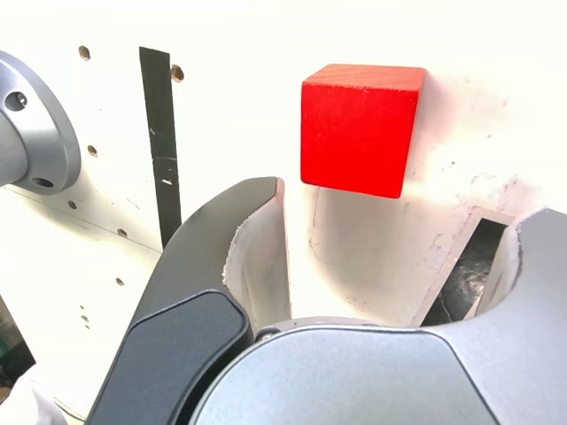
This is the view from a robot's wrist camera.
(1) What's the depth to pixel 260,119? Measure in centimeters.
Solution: Looks like 18.0 cm.
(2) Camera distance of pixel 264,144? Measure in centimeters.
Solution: Around 18.6 cm.
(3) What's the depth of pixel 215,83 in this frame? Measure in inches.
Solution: That's 7.1 in.
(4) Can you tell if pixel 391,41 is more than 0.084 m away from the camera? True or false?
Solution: true
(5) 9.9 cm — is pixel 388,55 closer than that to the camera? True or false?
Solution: false
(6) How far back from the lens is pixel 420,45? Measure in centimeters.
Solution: The depth is 13.6 cm.
